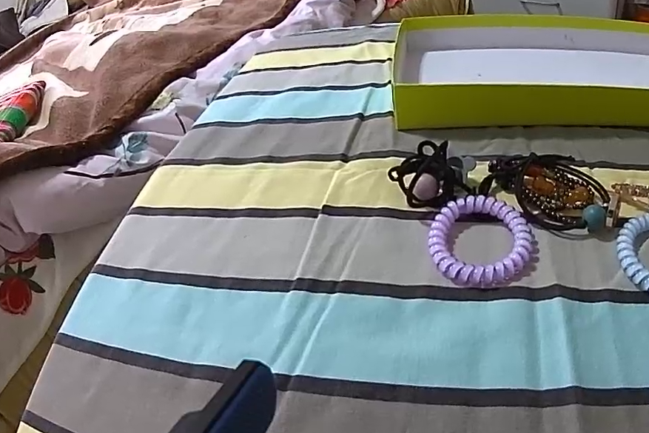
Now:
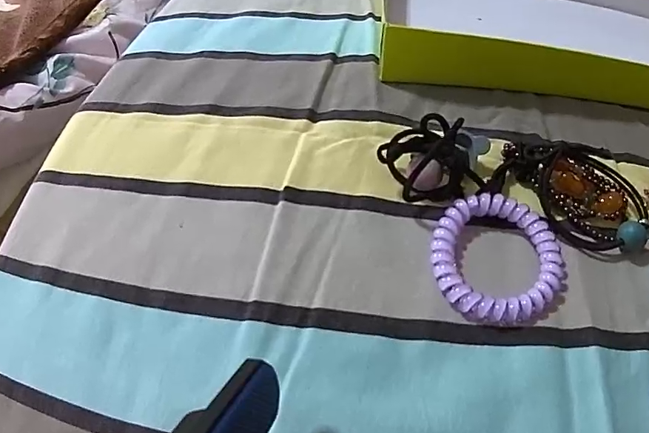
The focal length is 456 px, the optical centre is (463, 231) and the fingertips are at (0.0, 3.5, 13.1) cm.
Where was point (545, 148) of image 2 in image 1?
[518, 159]
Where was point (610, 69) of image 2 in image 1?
[588, 95]
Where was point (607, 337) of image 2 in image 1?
[572, 292]
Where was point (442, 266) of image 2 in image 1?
[435, 246]
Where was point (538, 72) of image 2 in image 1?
[525, 106]
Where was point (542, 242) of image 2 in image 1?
[515, 225]
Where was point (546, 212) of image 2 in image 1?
[522, 207]
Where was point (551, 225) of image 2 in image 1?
[526, 215]
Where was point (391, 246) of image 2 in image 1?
[400, 239]
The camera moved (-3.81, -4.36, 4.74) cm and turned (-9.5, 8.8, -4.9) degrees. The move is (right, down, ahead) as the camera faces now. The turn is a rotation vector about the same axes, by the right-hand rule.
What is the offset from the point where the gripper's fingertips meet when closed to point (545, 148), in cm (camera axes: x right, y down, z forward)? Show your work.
Match in image 1: (518, 159)
Lens distortion: small
Corrected for the turn = (518, 159) rotated by (9.5, -8.8, 4.9) degrees = (458, 82)
Parallax in x = 458 - 545 = -87 px
Pixels from centre = 458 - 463 = -5 px
Depth = (focal length * move right - pixels from centre * move ahead) / parallax = (456 * (-3.81) - (-5) * 4.74) / (-87) = (-1737.36 - (-23.7)) / (-87) = -1713.66 / (-87) = 19.7 cm
Right of the camera = (x - centre x) * depth / focal length = (545 - 463) * 19.7 / 456 = 3.5 cm
Down from the camera = (y - centre y) * depth / focal length = (148 - 231) * 19.7 / 456 = -3.6 cm
Offset = (right, down, depth) - fingertips = (3.5, -3.6, 19.7) - (0.0, 3.5, 13.1) = (3.5, -7.1, 6.6) cm
If I closed now, would that point be between the fingertips? no
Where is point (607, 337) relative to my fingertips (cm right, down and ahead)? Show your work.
Match in image 1: (572, 292)
Lens distortion: small
Corrected for the turn = (572, 292) rotated by (9.5, -8.8, 4.9) degrees = (497, 221)
Parallax in y = 221 - 337 = -116 px
Pixels from centre = 221 - 231 = -10 px
Depth = (focal length * move down - pixels from centre * move ahead) / parallax = (456 * (-4.36) - (-10) * 4.74) / (-116) = (-1988.16 - (-47.4)) / (-116) = -1940.76 / (-116) = 16.7 cm
Right of the camera ~ 5.6 cm
Down from the camera ~ 4.1 cm
Offset = (right, down, depth) - fingertips = (5.6, 4.1, 16.7) - (0.0, 3.5, 13.1) = (5.6, 0.6, 3.6) cm
If I closed now, would that point be between the fingertips? no
